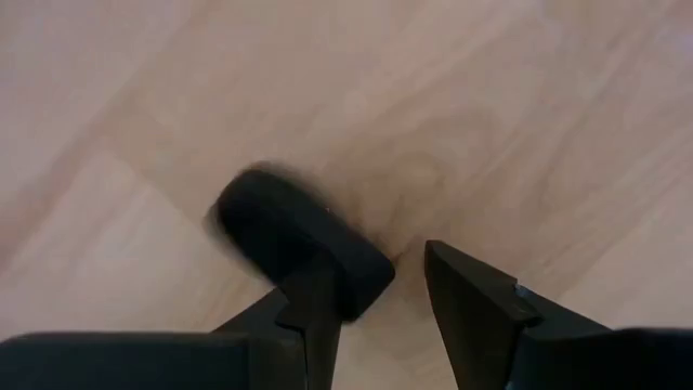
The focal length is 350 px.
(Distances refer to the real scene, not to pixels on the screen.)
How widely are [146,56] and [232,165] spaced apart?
43mm

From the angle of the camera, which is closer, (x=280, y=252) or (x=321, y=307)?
(x=321, y=307)

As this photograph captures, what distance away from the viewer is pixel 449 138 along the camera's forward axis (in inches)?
4.32

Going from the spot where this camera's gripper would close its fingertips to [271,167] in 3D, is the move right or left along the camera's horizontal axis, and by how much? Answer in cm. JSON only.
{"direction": "left", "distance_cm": 3.5}

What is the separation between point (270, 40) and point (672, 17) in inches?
4.80

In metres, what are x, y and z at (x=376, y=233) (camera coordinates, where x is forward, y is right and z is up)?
(0.113, 0.009, -0.011)

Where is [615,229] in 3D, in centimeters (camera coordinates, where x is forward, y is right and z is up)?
(11.2, 8.6, -1.0)

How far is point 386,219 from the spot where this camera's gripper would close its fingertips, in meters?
0.013

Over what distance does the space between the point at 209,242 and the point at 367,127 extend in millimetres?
63

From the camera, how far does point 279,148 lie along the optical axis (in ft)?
0.364

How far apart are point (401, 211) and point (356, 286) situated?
28 millimetres

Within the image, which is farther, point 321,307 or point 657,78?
point 657,78

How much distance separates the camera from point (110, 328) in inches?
4.66

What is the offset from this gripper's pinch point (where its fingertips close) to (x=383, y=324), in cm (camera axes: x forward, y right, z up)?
(0.7, 0.1, -2.3)

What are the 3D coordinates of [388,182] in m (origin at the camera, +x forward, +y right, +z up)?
(0.112, 0.012, 0.005)

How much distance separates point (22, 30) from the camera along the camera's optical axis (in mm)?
108

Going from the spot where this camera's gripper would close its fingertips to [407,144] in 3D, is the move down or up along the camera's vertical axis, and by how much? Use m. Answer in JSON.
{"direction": "up", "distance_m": 0.036}

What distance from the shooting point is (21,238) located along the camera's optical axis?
0.379ft

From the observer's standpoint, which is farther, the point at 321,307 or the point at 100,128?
the point at 100,128

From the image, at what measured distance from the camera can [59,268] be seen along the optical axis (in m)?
0.117

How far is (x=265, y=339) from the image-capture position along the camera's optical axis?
4.3 centimetres

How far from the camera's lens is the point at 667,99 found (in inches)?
4.23

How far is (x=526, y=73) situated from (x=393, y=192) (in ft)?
0.180

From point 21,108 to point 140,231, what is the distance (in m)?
0.054

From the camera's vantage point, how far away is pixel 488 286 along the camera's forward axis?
0.073 meters
